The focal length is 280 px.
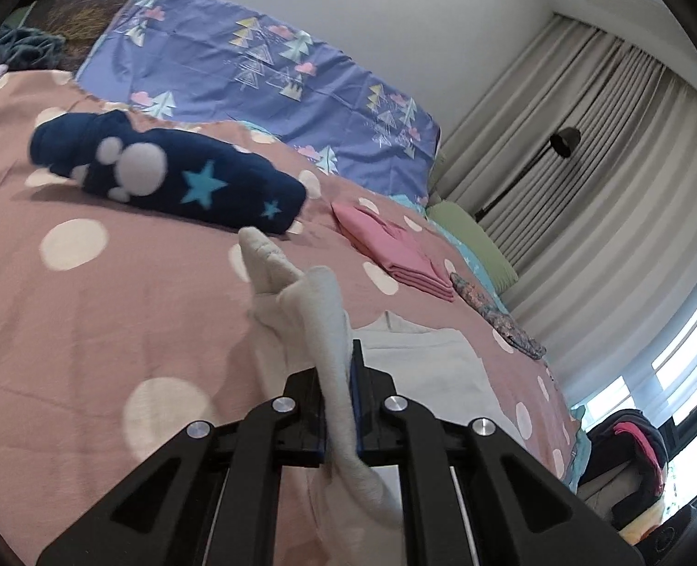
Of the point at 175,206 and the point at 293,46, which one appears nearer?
the point at 175,206

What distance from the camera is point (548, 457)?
1.197 feet

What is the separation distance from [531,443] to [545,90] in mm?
1691

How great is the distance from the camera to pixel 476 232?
1219 millimetres

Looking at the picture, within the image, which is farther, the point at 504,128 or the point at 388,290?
the point at 504,128

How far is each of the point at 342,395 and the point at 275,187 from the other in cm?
30.9

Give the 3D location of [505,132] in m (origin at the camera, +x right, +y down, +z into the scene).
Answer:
(0.876, -0.821, 1.222)

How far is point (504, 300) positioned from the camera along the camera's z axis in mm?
1211

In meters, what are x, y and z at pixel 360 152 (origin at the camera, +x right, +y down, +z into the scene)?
(0.051, -0.510, 1.028)

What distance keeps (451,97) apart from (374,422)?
1.71 meters

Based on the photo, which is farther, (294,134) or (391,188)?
(391,188)

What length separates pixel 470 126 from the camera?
1400mm

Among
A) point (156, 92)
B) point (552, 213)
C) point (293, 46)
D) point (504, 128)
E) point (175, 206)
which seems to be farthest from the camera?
point (504, 128)

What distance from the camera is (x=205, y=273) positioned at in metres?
0.24

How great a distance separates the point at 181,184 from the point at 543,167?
1.48 metres

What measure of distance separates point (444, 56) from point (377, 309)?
144.7 cm

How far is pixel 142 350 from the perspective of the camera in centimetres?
15.1

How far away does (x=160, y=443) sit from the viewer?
119mm

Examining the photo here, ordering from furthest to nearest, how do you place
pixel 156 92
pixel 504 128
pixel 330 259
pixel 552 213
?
1. pixel 504 128
2. pixel 552 213
3. pixel 156 92
4. pixel 330 259

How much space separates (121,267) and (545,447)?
0.70 m

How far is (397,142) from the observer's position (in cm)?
111.2

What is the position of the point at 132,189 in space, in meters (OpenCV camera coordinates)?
(-0.239, -0.103, 0.234)

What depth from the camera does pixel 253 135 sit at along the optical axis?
0.56 m
